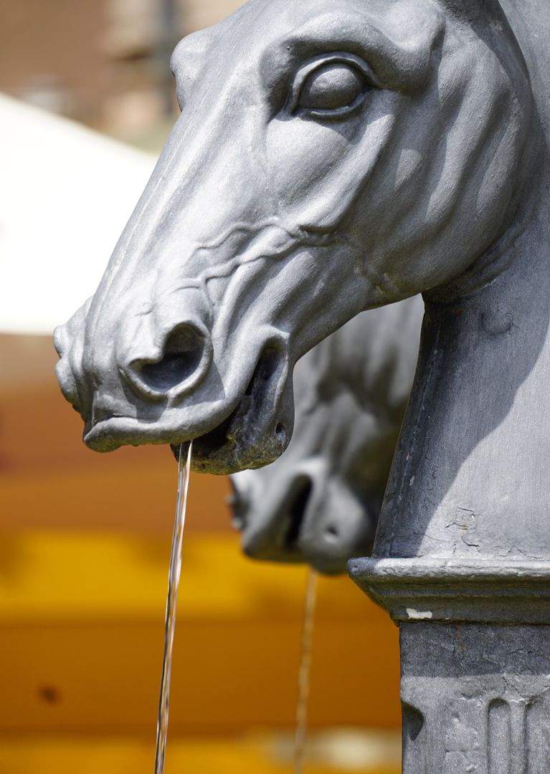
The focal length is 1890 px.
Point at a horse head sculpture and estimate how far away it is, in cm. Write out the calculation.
Pixel: (335, 446)
Opposite edges: (282, 560), (416, 296)
Apparent size = √((416 − 282)² + (560 − 296)²) = 296 px
True size ≈ 21.0 cm
Depth = focal length × true size / apparent size = 1890 × 21.0 / 296 = 134.1 cm
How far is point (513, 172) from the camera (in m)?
0.897
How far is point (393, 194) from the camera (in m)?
0.866
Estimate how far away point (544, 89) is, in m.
0.918
